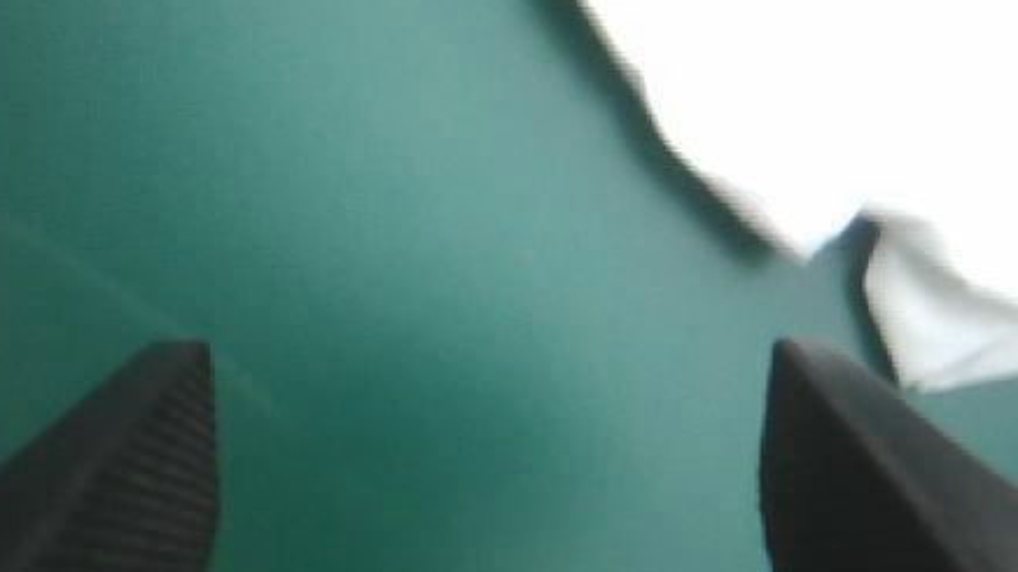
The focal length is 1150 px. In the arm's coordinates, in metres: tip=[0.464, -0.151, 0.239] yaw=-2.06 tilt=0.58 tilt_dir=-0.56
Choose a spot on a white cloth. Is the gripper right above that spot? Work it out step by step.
White cloth: pixel (949, 33)
Going straight down, the gripper lands at: (465, 390)
Error right in the picture ≈ 0.121 m
Error up in the picture ≈ 0.084 m
Picture right, in the arm's axes = (cos(yaw), sin(yaw)) = (cos(-2.06), sin(-2.06)) = (-0.470, -0.883)
Picture up, in the arm's axes = (-sin(yaw), cos(yaw)) = (0.883, -0.470)
Move = error right × picture right + error up × picture up = 0.121 × (-0.470, -0.883) + 0.084 × (0.883, -0.470) = (0.017, -0.146) m
New position = tip + move = (0.464, -0.151) + (0.017, -0.146) = (0.481, -0.297) m
Length of the move = √(0.017² + (-0.146)²) = 0.147 m
Lined up (within 0.02 m)? 0.147 ≥ 0.02, so no
